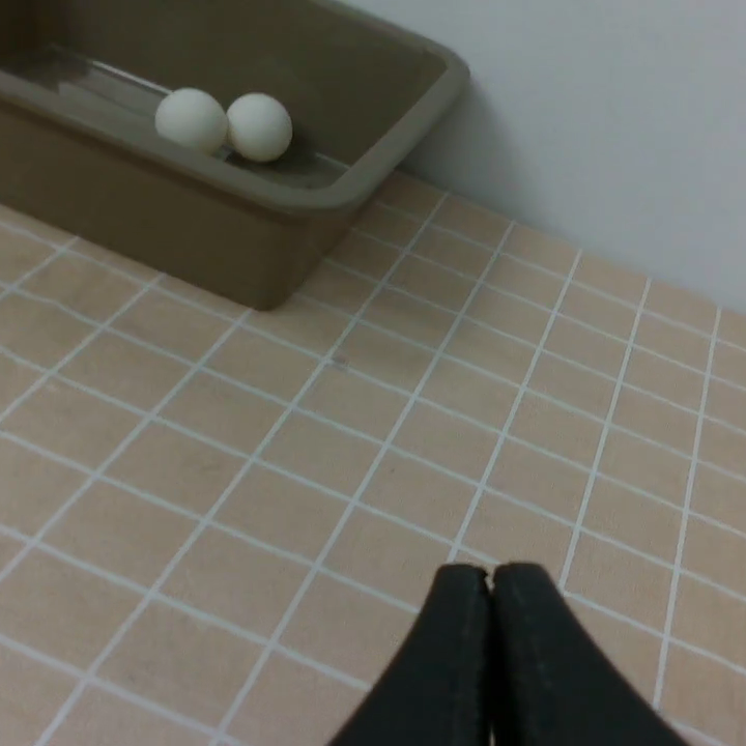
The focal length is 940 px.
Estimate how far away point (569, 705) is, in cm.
8.2
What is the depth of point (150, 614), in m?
0.34
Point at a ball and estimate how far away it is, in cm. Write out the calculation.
Position in the image: (257, 115)
Edge pixels: (260, 93), (260, 162)
Span in the image = 162 - 93 = 69 px
Actual span ~ 4.0 cm
Depth = focal length * actual span / span in the image = 940 * 4.0 / 69 = 54.5 cm
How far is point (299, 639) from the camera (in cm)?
35.4
